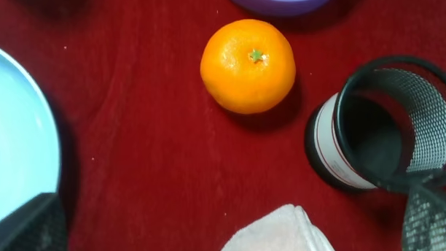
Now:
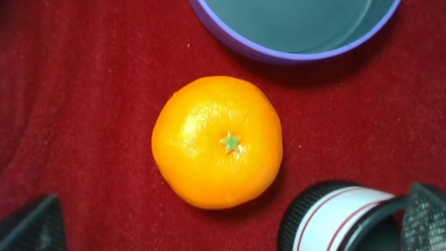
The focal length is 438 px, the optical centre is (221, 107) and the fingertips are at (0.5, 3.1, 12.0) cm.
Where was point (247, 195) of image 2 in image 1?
[274, 96]
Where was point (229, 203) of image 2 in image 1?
[261, 106]
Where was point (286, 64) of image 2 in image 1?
[291, 14]
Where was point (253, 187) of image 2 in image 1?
[277, 88]
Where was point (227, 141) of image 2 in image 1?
[253, 54]
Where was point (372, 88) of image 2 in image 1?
[360, 26]
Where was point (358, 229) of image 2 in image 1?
[349, 81]
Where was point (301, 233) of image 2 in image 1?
[318, 119]
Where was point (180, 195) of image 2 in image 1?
[224, 104]
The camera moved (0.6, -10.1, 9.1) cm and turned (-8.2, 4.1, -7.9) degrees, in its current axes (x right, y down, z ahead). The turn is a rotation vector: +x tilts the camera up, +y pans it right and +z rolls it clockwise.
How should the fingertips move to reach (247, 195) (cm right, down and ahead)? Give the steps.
Match in image 1: (274, 96)
Lens distortion: small
With the camera's turn undone = (274, 96) rotated by (8.2, -4.1, 7.9) degrees = (248, 38)
Disparity in y = 38 - 195 = -157 px
Pixels from centre = 38 - 107 = -69 px
Depth = (focal length * move down - pixels from centre * move ahead) / disparity = (438 * (-10.1) - (-69) * 9.1) / (-157) = (-4423.8 - (-627.9)) / (-157) = -3795.9 / (-157) = 24.2 cm
Right of the camera = (x - centre x) * depth / focal length = (247 - 221) * 24.2 / 438 = 1.4 cm
Down from the camera = (y - centre y) * depth / focal length = (195 - 107) * 24.2 / 438 = 4.9 cm
Offset = (right, down, depth) - fingertips = (1.4, 4.9, 24.2) - (0.5, 3.1, 12.0) = (0.9, 1.8, 12.2) cm
Between the fingers? no
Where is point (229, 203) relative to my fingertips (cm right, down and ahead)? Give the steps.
Match in image 1: (261, 106)
Lens distortion: small
With the camera's turn undone = (261, 106) rotated by (8.2, -4.1, 7.9) degrees = (234, 47)
Disparity in y = 47 - 203 = -156 px
Pixels from centre = 47 - 107 = -60 px
Depth = (focal length * move down - pixels from centre * move ahead) / disparity = (438 * (-10.1) - (-60) * 9.1) / (-156) = (-4423.8 - (-546)) / (-156) = -3877.8 / (-156) = 24.9 cm
Right of the camera = (x - centre x) * depth / focal length = (229 - 221) * 24.9 / 438 = 0.5 cm
Down from the camera = (y - centre y) * depth / focal length = (203 - 107) * 24.9 / 438 = 5.5 cm
Offset = (right, down, depth) - fingertips = (0.5, 5.5, 24.9) - (0.5, 3.1, 12.0) = (0.0, 2.4, 12.9) cm
Between the fingers? no
